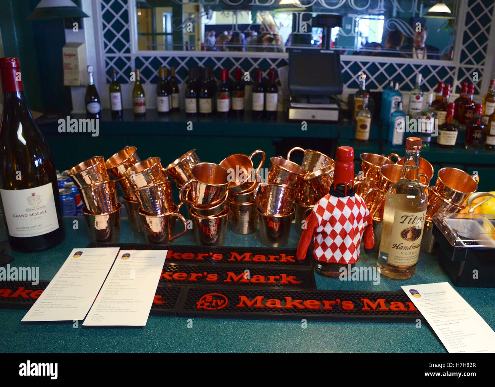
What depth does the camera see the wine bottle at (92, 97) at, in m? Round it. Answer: About 3.27 m from the camera.
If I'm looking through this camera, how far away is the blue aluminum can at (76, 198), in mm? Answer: The blue aluminum can at (76, 198) sits about 1812 mm away.
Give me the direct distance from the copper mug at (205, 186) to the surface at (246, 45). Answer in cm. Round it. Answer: The distance is about 202 cm.
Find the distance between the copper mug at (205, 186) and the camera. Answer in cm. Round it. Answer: 152 cm.
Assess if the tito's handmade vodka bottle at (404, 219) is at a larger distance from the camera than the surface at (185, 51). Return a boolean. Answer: False
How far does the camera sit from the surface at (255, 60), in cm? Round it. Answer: Its depth is about 339 cm.
